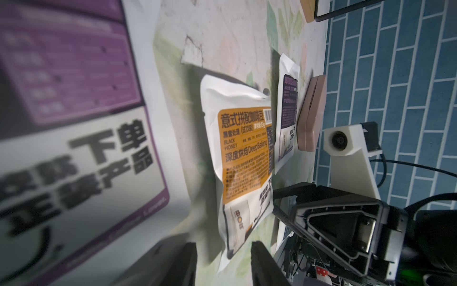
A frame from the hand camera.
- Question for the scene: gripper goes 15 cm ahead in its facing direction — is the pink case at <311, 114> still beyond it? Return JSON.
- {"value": true}
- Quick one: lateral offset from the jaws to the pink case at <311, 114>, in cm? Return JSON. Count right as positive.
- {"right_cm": 15.8}
